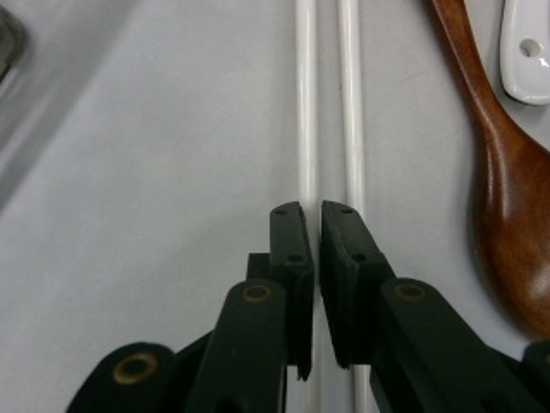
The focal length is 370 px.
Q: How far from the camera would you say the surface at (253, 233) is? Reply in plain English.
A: The range from the camera to the surface at (253, 233) is 121 mm.
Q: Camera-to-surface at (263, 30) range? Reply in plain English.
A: The photo places the surface at (263, 30) at a depth of 125 mm.
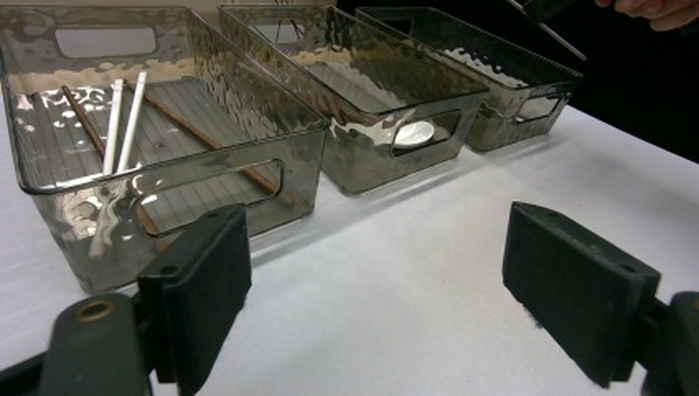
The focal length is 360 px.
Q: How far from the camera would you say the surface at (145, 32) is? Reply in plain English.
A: The range from the camera to the surface at (145, 32) is 355 mm.
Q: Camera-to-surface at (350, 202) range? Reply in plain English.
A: The photo places the surface at (350, 202) at a depth of 290 mm.
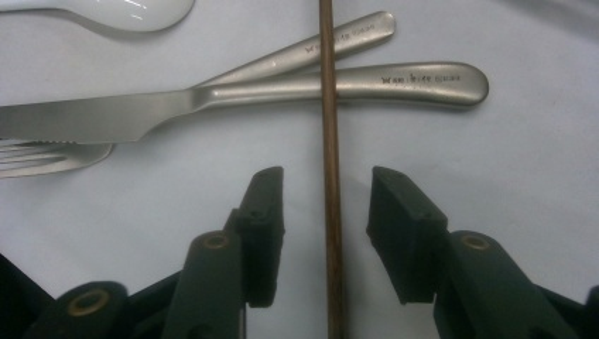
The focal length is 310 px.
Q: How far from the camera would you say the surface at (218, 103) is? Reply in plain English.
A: The range from the camera to the surface at (218, 103) is 124 mm.
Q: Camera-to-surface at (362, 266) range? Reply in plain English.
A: The photo places the surface at (362, 266) at a depth of 120 mm.
